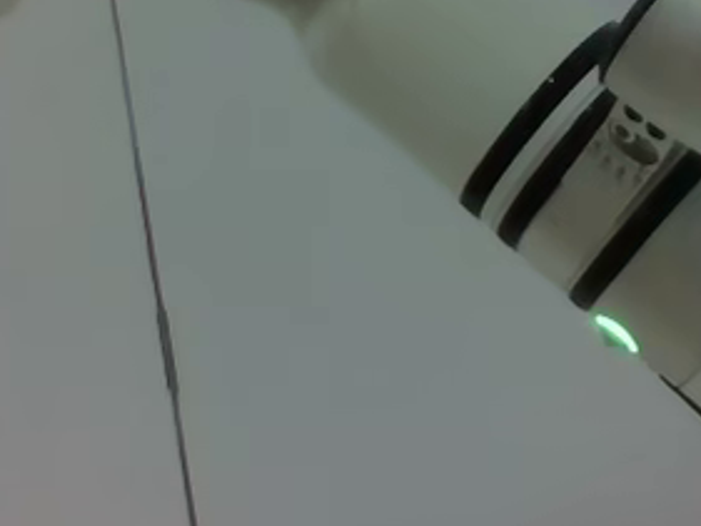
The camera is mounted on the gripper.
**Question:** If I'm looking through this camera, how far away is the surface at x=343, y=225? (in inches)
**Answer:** 33.1 in

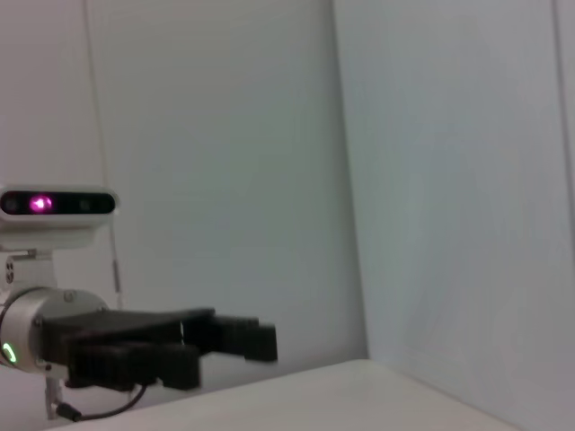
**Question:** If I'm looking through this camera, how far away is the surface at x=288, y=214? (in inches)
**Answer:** 33.4 in

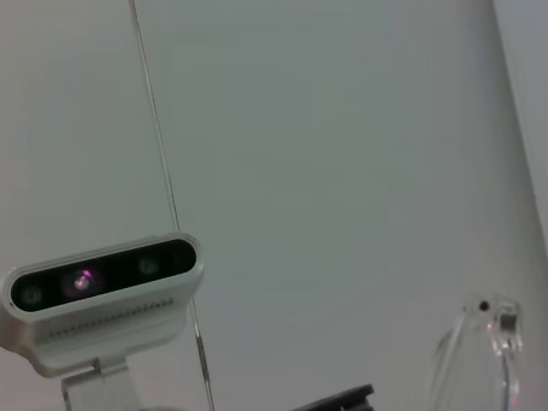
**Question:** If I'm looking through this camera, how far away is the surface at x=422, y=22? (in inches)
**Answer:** 29.7 in

